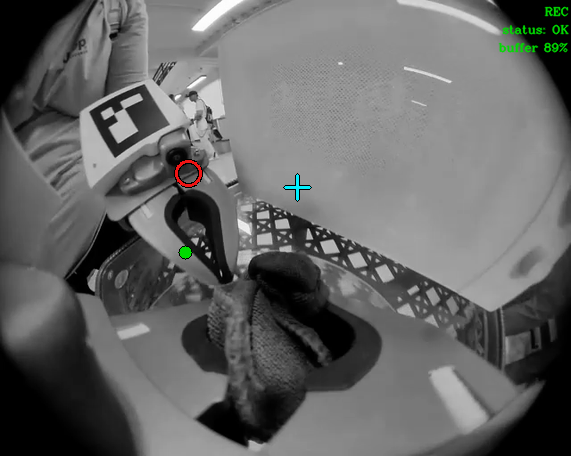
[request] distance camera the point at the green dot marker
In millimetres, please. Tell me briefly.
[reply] Roughly 92 millimeters from the viewpoint.
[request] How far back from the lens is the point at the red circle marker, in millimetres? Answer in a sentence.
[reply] It's about 109 millimeters away.
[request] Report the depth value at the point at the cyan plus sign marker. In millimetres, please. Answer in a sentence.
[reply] I'd say 162 millimeters.
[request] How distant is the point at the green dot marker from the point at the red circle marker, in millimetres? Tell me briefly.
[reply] Estimated: 76 millimeters.
